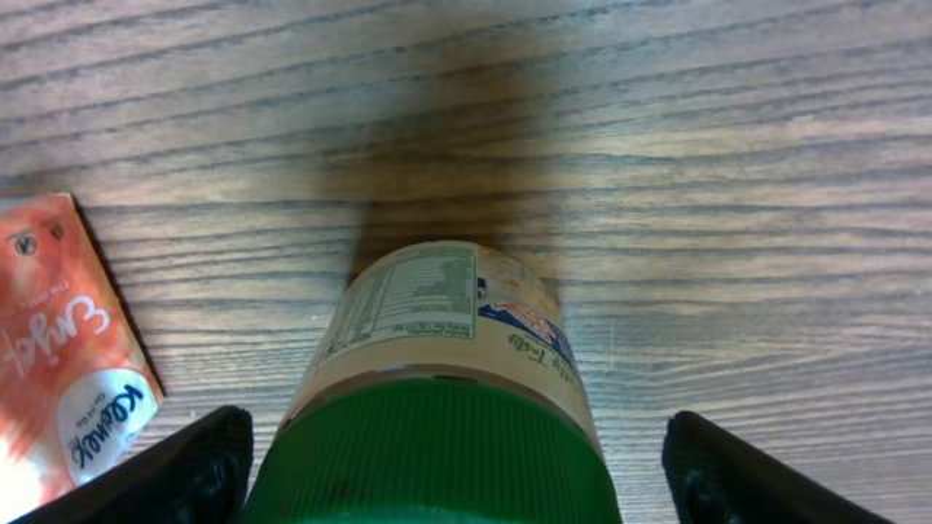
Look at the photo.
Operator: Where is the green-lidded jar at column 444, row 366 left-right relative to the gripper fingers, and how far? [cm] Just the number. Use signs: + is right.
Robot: -0.3
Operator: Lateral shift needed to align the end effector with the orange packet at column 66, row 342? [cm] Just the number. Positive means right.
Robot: -10.6
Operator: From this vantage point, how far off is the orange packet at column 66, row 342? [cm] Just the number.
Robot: 12.5
